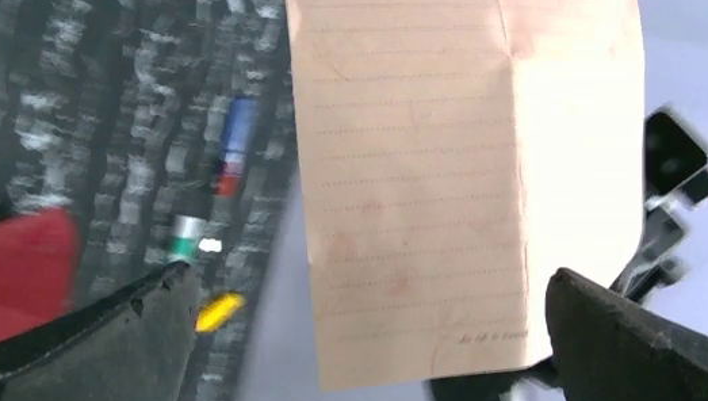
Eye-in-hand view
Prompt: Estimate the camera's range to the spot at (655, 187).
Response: 334 mm

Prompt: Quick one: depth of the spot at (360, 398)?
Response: 914 mm

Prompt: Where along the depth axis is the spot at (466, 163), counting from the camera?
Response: 181 mm

